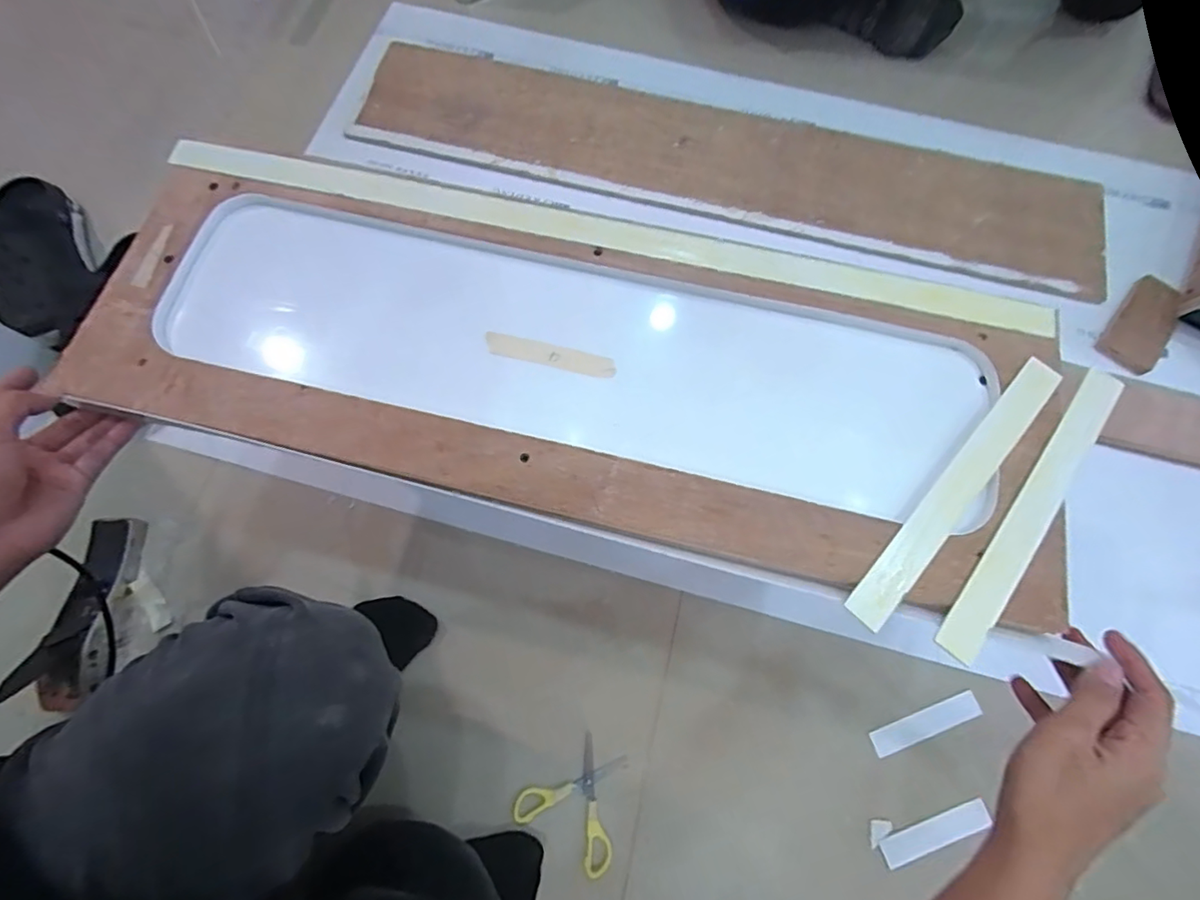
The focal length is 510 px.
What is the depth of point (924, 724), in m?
0.560
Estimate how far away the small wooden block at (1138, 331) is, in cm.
69.1
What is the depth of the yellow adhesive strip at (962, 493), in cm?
34.8
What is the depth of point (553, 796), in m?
0.534
